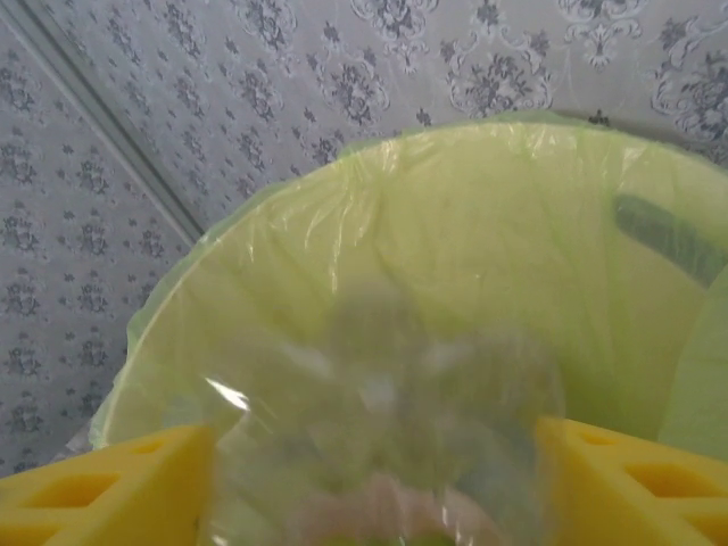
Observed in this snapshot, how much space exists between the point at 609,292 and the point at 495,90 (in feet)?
0.45

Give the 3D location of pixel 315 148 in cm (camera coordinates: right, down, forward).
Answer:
(-4.7, -11.7, 41.5)

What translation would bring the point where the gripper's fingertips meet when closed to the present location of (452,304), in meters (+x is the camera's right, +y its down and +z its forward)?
(0.059, -0.014, 0.215)

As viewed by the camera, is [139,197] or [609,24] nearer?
[609,24]

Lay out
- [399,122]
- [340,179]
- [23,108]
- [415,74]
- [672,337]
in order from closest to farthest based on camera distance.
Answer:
[672,337] < [340,179] < [415,74] < [399,122] < [23,108]

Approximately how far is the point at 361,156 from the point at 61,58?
50.1 centimetres

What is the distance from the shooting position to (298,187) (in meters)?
0.25

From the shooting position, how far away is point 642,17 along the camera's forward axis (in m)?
0.20

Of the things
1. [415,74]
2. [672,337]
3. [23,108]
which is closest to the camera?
[672,337]

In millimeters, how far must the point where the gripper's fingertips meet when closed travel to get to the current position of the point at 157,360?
157

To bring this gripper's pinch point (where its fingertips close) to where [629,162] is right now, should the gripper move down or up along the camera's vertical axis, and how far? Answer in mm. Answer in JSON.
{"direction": "up", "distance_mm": 81}

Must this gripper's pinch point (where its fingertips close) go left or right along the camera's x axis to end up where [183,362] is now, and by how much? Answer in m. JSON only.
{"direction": "left", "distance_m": 0.094}

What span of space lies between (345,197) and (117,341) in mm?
594

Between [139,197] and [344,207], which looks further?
[139,197]

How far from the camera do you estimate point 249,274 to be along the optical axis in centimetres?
24.9

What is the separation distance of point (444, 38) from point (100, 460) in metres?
0.27

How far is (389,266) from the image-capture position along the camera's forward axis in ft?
0.95

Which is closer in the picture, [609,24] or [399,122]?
[609,24]

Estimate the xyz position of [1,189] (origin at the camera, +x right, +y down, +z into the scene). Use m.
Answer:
(-0.443, -0.103, 0.536)

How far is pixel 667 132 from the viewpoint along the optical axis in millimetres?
233

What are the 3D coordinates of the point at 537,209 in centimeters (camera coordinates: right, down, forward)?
(8.8, -3.3, 22.7)

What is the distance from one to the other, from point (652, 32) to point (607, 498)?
0.738 feet

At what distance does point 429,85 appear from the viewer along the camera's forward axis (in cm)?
29.5

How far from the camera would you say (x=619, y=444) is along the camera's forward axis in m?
0.08

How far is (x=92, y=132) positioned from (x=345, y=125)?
0.42 m

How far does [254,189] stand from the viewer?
0.55 metres

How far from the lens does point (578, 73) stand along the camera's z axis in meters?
0.24
